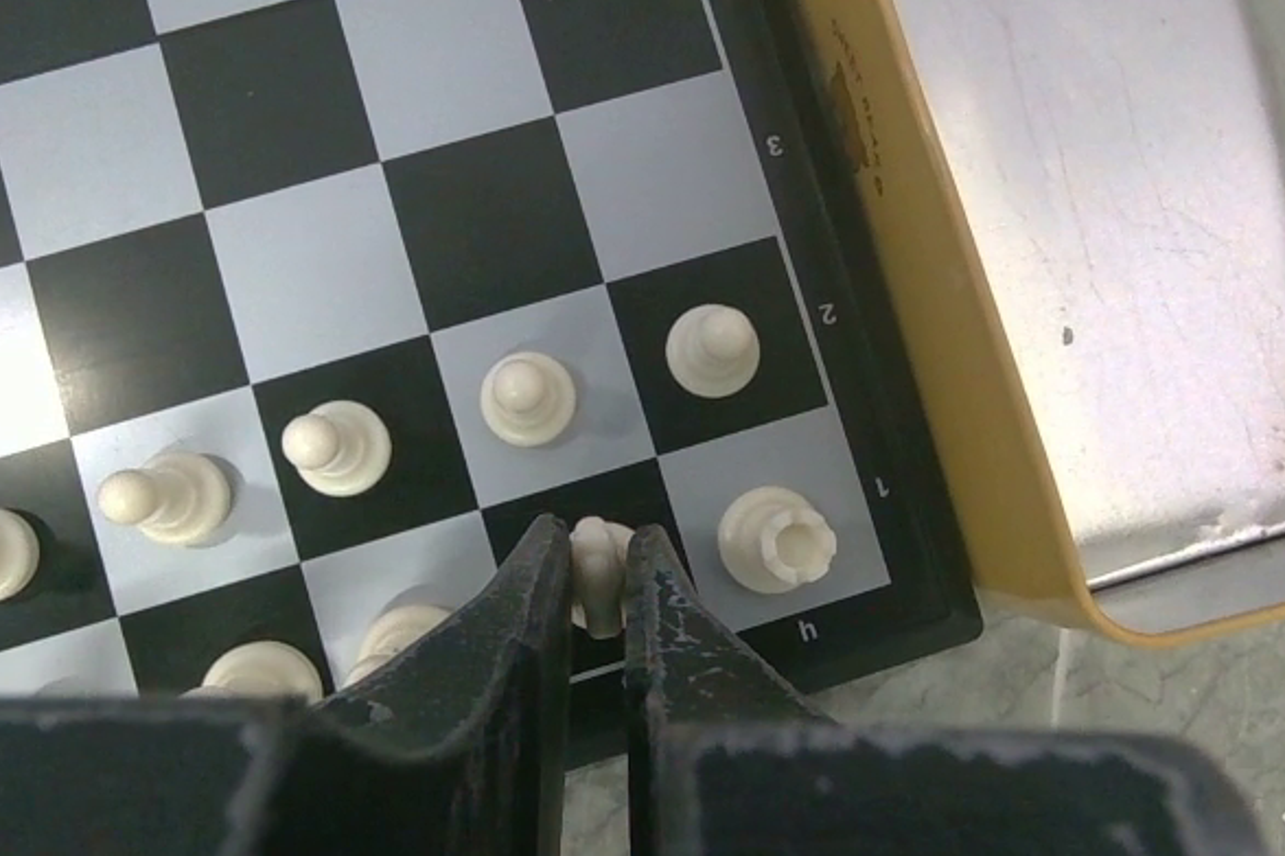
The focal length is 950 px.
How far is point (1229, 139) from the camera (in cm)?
18.7
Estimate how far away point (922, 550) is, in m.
0.17
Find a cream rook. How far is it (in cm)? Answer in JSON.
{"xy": [778, 537], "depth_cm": 15.6}
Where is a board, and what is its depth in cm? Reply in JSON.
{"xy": [268, 165], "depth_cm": 16.5}
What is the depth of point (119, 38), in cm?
16.5
